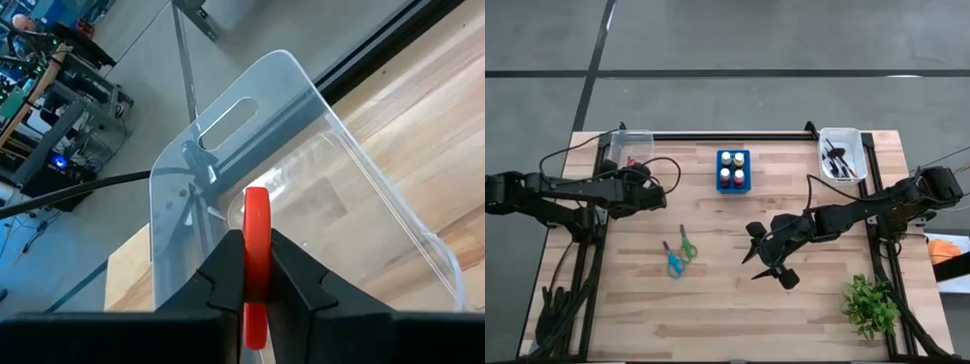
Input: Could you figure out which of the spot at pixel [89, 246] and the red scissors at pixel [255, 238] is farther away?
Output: the spot at pixel [89, 246]
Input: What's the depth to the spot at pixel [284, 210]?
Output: about 265 mm
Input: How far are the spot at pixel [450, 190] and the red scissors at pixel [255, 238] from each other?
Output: about 153 mm
